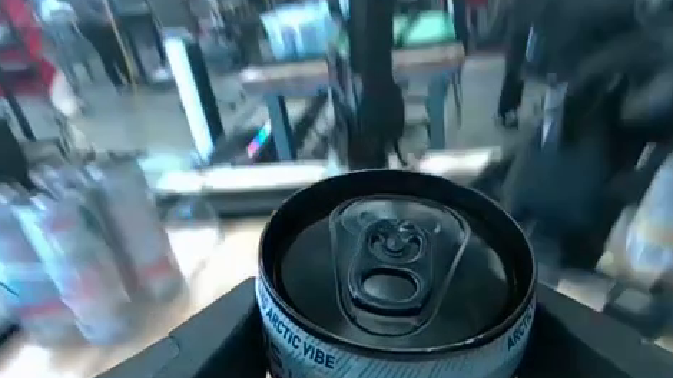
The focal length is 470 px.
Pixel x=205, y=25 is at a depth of 407.9 centimeters.
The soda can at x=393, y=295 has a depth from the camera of 8.7 centimeters.
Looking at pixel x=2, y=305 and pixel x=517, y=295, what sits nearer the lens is pixel x=517, y=295.
